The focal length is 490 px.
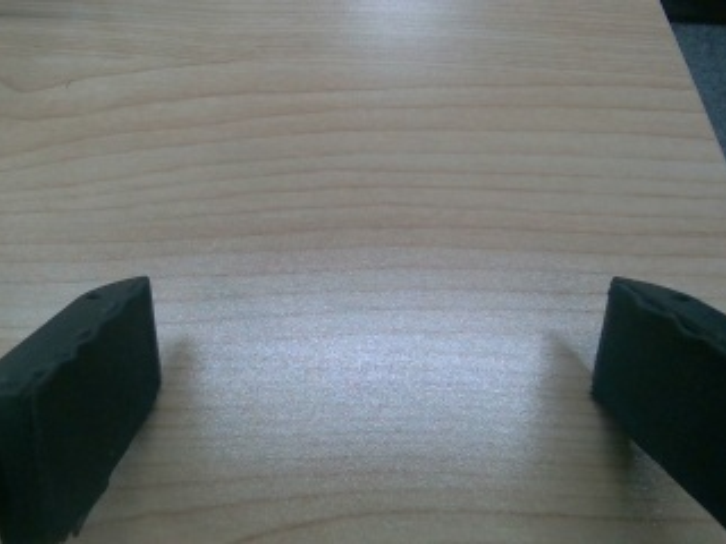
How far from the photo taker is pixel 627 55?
15.4cm

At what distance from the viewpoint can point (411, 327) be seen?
11.0 centimetres

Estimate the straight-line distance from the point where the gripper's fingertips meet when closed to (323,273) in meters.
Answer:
0.013

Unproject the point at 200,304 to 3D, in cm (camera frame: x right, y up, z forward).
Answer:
(-3.7, -0.7, 10.9)

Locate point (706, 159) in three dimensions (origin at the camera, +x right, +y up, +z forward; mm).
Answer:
(92, 30, 138)

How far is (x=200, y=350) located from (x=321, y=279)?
3.1 cm

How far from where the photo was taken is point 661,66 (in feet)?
0.501

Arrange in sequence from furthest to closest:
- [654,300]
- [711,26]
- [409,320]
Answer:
[711,26], [409,320], [654,300]

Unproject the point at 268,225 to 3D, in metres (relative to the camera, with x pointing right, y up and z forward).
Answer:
(-0.023, 0.011, 0.119)

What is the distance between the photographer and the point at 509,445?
100 millimetres

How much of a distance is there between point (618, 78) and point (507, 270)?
7.7 cm

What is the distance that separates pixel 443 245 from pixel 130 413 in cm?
7.7

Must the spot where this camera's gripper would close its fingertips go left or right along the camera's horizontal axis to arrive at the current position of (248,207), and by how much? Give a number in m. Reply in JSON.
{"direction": "left", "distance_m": 0.030}

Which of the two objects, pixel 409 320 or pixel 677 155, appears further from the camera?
pixel 677 155

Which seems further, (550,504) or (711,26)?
(711,26)

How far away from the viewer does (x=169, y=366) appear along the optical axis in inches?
4.04

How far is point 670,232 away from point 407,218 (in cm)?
6.5

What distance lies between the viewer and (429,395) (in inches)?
4.08

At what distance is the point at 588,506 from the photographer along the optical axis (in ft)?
0.315

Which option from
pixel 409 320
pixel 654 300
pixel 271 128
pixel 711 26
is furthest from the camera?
pixel 711 26

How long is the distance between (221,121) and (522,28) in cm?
9.8

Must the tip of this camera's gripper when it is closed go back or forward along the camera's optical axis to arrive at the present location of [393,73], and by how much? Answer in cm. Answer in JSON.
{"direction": "forward", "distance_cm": 3.1}

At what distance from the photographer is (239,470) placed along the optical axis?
0.310 ft

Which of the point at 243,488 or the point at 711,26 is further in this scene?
the point at 711,26

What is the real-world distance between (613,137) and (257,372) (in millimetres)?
114

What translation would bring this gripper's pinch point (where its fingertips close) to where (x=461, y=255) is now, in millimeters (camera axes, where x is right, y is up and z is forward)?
(22, 10, 7)

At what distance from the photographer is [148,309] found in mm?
81
